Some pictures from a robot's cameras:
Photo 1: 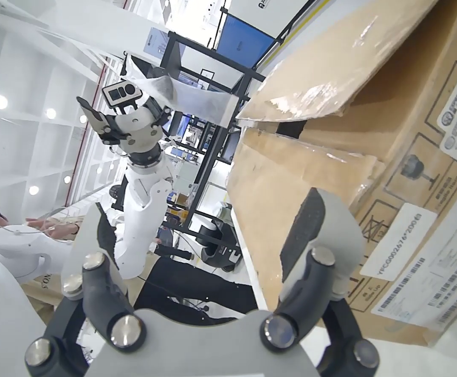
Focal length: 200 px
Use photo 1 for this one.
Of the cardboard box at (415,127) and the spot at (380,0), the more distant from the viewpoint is the spot at (380,0).
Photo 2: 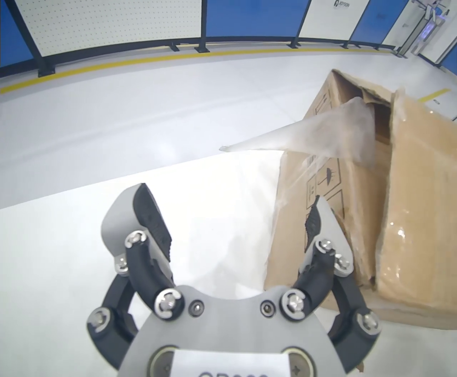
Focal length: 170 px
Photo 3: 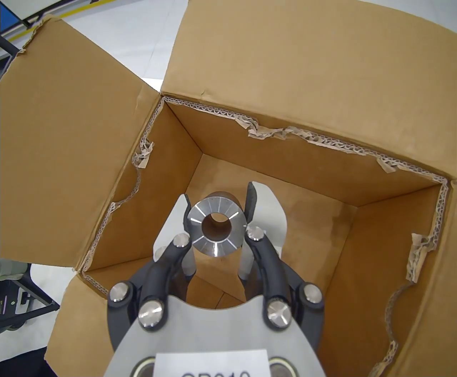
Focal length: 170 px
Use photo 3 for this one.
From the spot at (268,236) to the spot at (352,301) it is 0.21 meters.
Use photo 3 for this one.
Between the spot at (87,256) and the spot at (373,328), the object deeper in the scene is the spot at (87,256).
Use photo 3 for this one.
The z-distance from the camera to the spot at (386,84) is 0.14 meters.
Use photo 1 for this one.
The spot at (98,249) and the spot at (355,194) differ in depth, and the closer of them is the spot at (98,249).
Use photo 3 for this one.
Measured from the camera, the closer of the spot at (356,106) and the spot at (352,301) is the spot at (356,106).
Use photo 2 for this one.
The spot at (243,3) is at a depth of 1.66 meters.
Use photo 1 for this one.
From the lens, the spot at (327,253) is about 0.07 meters away.
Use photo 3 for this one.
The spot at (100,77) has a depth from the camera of 0.16 meters.
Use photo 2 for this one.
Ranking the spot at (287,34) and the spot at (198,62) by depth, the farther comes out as the spot at (287,34).
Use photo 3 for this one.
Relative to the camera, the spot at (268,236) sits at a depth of 0.09 meters.
